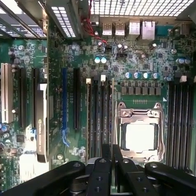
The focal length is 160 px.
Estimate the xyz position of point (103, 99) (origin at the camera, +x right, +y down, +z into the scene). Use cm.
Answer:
(0.8, 0.3, 24.0)

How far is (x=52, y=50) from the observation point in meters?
0.18

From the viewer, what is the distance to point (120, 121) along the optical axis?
241mm

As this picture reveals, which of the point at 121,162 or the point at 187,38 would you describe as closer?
the point at 121,162

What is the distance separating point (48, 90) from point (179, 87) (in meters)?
0.19

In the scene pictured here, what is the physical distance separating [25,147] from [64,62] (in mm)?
143

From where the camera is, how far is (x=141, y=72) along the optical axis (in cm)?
24.2

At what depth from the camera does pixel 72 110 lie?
0.24m

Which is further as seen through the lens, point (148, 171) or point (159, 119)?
point (159, 119)

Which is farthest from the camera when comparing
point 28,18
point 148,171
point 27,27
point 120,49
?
point 120,49

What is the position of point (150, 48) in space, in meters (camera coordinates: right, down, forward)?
(0.078, -0.074, 0.238)

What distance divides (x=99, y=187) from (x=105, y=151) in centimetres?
5.8

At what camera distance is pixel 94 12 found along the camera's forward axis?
0.640ft

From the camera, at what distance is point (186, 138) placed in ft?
0.81

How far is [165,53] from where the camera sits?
9.53 inches

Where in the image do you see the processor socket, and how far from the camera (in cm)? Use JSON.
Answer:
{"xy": [139, 137], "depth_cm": 24.0}

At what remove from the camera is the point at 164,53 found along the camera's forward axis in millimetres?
242

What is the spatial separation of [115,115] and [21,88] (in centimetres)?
14.2
